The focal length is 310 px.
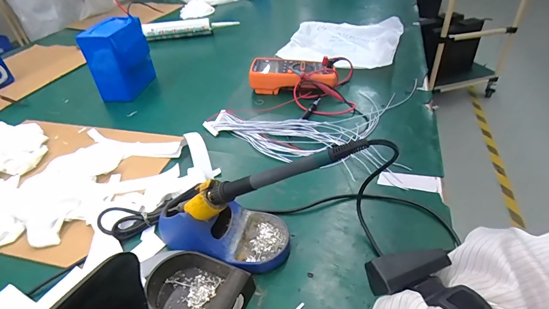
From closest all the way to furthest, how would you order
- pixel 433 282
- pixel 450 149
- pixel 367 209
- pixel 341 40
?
pixel 433 282 < pixel 367 209 < pixel 341 40 < pixel 450 149

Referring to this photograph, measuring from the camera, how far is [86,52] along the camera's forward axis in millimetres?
614

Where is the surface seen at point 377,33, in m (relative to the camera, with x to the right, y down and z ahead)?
(0.281, -0.330, 0.857)

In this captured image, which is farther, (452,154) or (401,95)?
(452,154)

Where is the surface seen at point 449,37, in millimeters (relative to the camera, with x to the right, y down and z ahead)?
(865, -578, 1549)

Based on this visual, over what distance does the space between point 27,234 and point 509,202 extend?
4.989 feet

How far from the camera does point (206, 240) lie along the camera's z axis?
345 millimetres

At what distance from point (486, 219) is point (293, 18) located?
1.616 m

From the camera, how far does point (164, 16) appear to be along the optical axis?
1.157 metres

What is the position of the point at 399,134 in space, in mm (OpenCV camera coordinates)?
(211, -34, 529)

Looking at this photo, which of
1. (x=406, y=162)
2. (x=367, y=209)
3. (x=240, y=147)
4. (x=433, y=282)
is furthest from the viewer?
(x=240, y=147)

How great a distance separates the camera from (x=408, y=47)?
31.18 inches

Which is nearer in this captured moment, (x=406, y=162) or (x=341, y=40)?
(x=406, y=162)

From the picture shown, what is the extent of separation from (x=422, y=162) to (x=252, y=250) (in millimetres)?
289

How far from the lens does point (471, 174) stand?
1.865 metres

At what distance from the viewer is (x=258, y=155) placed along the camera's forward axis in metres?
0.521

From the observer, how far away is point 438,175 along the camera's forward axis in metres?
0.456

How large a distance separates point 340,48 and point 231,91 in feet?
1.123

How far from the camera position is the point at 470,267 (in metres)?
0.273

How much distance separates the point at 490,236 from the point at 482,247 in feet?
0.051

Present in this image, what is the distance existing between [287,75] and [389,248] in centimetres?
39.5

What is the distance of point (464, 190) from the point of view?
1.900 metres
